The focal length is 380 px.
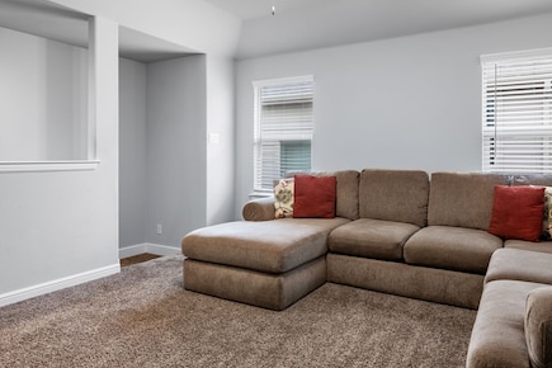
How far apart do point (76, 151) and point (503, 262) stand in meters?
4.18

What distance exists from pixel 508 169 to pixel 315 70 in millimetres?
2336

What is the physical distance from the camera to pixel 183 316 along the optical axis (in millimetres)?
2652

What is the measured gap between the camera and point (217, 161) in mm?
4689

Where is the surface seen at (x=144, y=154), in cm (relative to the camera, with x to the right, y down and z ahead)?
(-164, -39, 495)

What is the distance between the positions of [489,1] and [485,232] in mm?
2038

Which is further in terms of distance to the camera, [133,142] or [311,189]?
[133,142]

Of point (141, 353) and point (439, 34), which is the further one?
point (439, 34)

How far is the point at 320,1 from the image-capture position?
12.2ft

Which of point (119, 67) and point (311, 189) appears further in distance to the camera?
point (119, 67)

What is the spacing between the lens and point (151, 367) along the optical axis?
204 centimetres

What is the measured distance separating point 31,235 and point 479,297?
3346 mm

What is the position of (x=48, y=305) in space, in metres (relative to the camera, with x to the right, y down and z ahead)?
(-1.62, 0.87, 2.97)

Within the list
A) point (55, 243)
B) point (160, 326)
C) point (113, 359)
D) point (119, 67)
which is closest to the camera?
point (113, 359)

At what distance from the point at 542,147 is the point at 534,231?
1042 millimetres

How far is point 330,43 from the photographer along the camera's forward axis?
4169 mm

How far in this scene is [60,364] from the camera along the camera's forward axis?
211cm

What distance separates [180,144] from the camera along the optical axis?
15.3ft

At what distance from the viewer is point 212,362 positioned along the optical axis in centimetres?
206

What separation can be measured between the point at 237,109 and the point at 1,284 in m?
2.98

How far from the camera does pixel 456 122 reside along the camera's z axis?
351 centimetres

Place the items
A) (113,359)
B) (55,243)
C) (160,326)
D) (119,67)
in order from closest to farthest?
(113,359) → (160,326) → (55,243) → (119,67)

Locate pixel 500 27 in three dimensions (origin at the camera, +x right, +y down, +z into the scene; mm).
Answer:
(2099, -1465, 3241)
